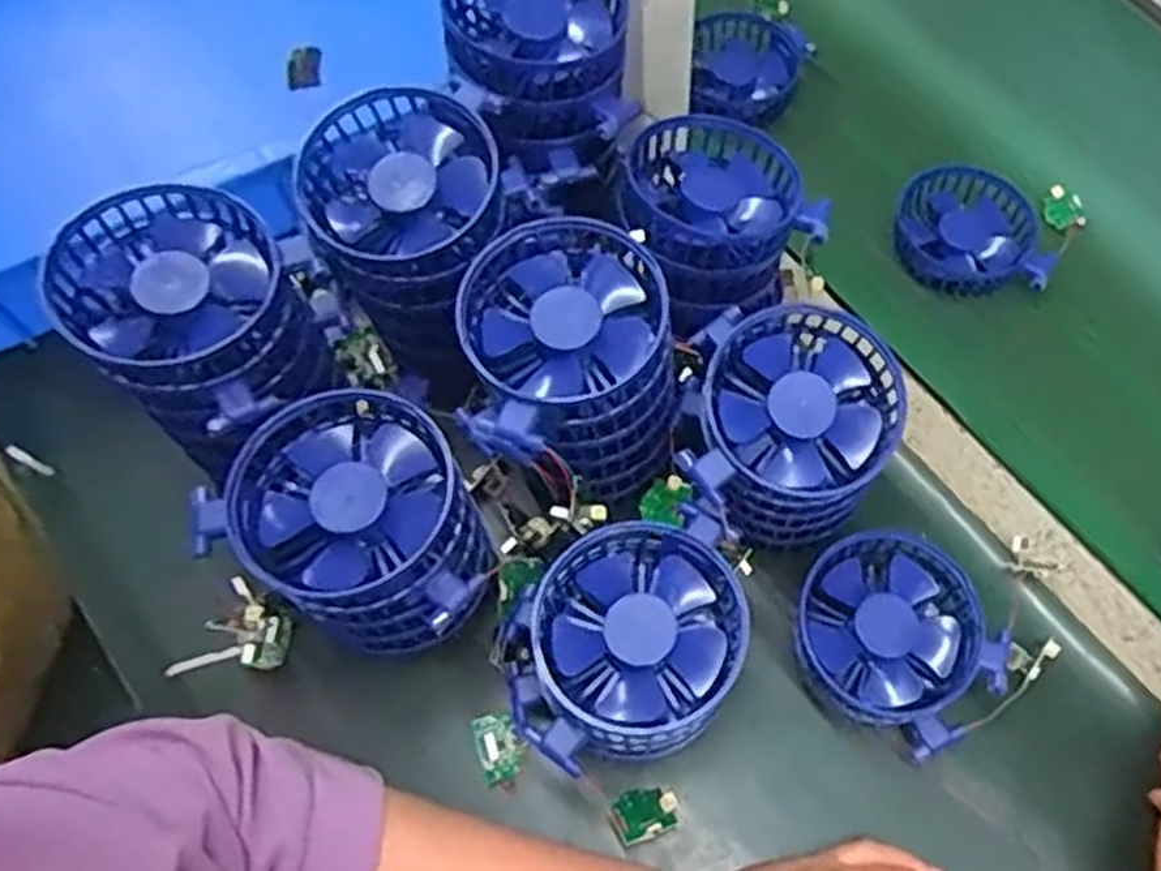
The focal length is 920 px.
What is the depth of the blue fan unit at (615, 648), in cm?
44.1
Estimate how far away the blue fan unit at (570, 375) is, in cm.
45.3
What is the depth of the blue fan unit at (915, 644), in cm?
47.5
